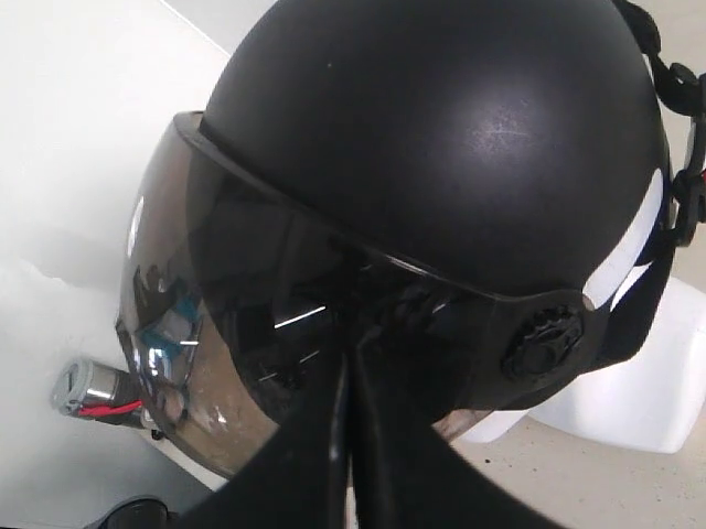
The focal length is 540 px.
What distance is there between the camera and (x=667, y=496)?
41.6 centimetres

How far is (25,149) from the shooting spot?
892 mm

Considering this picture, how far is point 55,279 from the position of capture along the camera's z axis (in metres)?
1.016

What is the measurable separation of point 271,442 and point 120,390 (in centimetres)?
112.5

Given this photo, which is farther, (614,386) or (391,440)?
(614,386)

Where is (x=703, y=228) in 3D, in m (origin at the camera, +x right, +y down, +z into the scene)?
(0.319, -0.012, 0.498)

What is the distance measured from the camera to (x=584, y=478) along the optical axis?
0.460 metres

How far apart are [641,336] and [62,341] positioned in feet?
3.558

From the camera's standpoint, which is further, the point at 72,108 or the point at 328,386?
the point at 72,108

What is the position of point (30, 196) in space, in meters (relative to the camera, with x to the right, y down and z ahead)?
(-0.545, -0.077, 0.932)

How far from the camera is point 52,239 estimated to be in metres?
0.983

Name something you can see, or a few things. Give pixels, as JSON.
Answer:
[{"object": "black strap", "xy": [698, 146]}]

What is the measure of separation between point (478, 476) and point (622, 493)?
0.450 m

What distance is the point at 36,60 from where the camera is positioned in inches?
33.15

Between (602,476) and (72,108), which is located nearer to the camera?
(602,476)

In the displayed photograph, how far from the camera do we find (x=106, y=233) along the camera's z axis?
102.1 cm

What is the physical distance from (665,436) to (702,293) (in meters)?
0.125

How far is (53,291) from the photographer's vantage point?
1025mm
